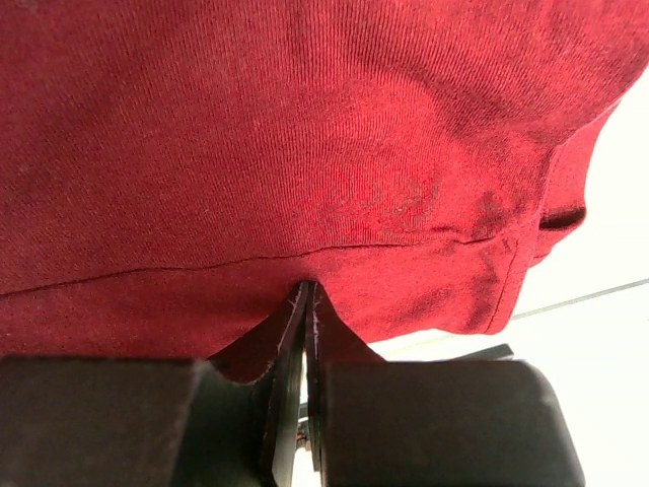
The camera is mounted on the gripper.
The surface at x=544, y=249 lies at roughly 166mm from the camera.
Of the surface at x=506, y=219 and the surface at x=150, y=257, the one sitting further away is the surface at x=506, y=219.
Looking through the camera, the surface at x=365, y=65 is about 89mm away.
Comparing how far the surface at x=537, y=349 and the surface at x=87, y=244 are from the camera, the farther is the surface at x=537, y=349.
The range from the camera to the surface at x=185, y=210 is 106mm.
